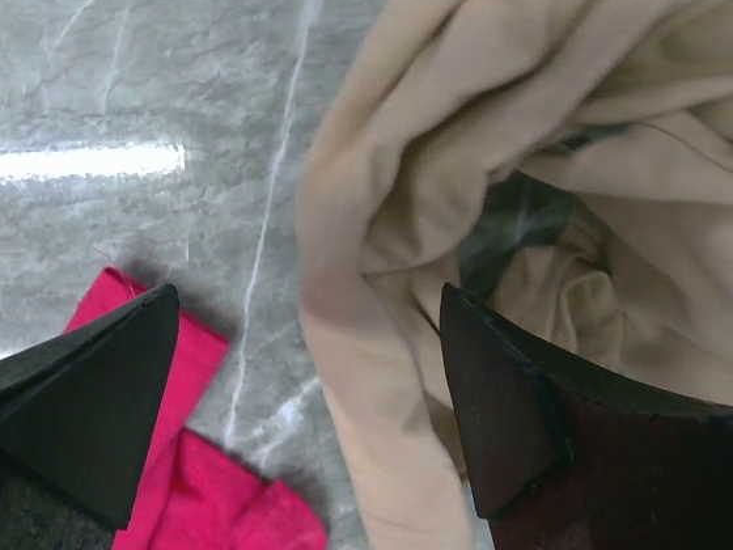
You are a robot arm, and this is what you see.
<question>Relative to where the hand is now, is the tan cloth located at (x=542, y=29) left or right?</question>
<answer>right</answer>
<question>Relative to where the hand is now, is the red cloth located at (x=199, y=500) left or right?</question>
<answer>left</answer>
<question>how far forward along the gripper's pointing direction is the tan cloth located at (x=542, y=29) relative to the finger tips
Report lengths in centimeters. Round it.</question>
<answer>4</answer>
